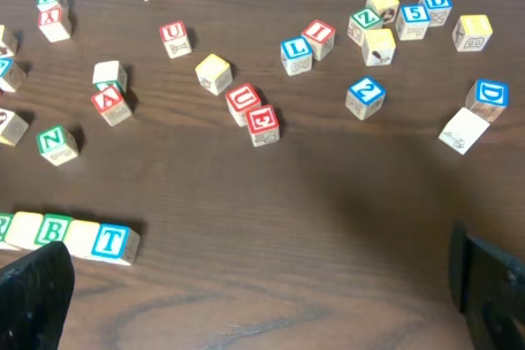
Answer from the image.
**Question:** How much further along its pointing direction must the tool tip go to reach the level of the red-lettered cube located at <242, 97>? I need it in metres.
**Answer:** approximately 0.323 metres

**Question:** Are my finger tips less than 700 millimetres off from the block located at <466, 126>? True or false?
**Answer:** true

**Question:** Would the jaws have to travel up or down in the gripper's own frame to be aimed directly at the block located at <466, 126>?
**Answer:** down

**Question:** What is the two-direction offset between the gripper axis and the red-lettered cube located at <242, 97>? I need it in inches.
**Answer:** left 0.8 inches; down 2.2 inches

